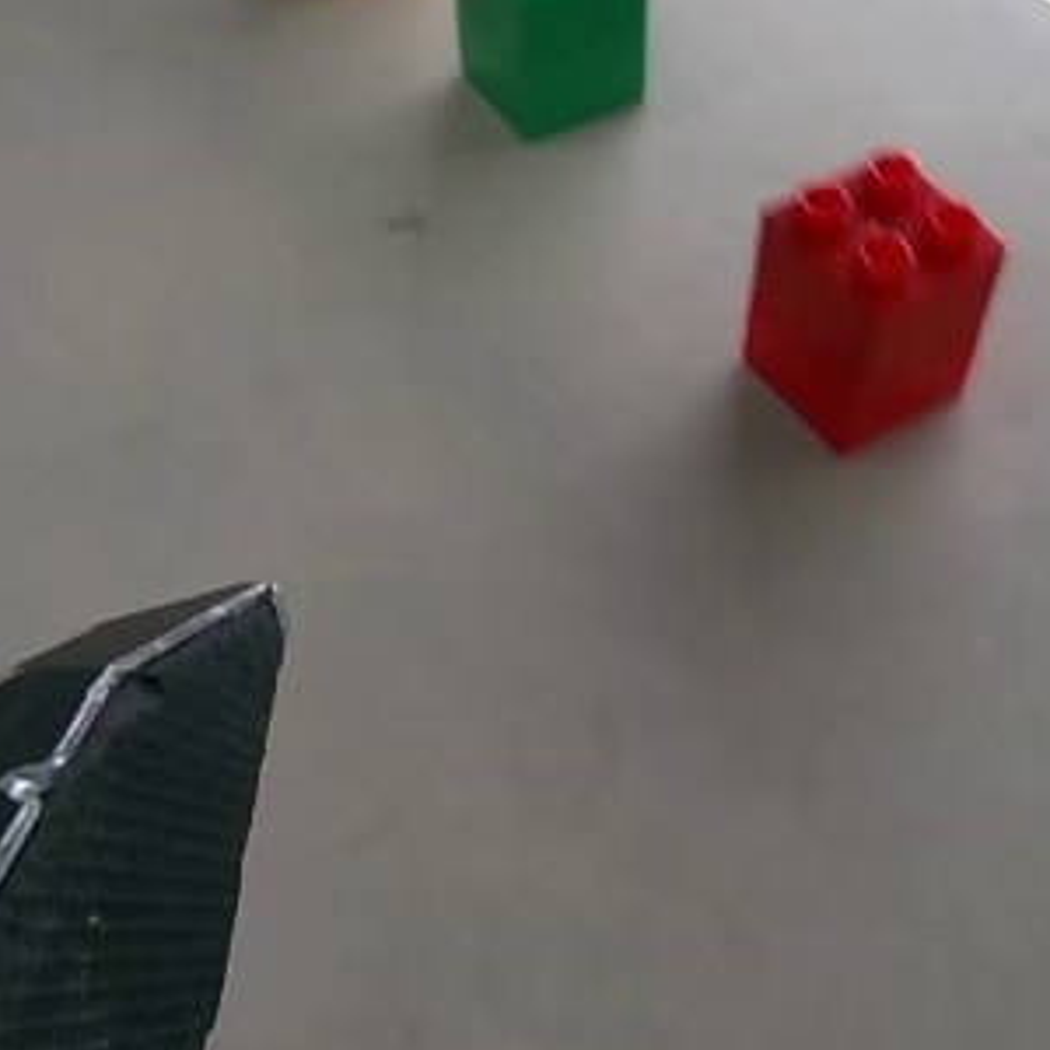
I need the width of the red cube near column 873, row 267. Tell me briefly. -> In reality, the red cube near column 873, row 267 is 4.7 centimetres wide.
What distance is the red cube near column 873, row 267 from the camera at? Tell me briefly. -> The distance between the lens and the red cube near column 873, row 267 is 21.9 centimetres.
